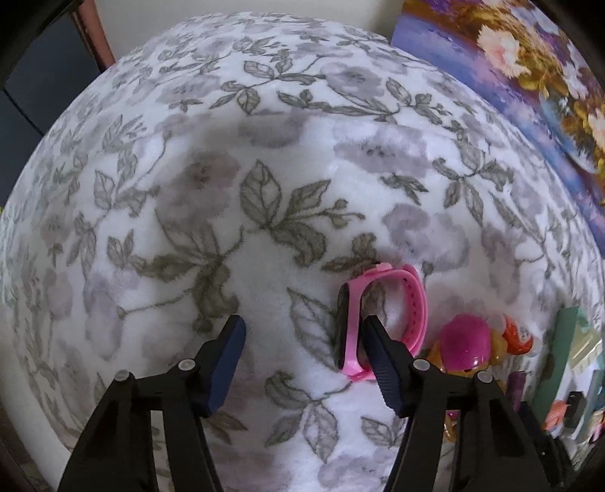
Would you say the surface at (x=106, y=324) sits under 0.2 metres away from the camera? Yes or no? yes
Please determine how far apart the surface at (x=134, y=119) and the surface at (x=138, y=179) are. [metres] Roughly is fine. roughly 0.10 metres
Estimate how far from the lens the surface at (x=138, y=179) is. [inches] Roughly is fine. roughly 6 inches
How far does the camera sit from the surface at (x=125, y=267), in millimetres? roughly 126 millimetres
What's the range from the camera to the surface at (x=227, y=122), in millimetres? roughly 155 millimetres
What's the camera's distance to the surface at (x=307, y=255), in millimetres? roughly 132 millimetres
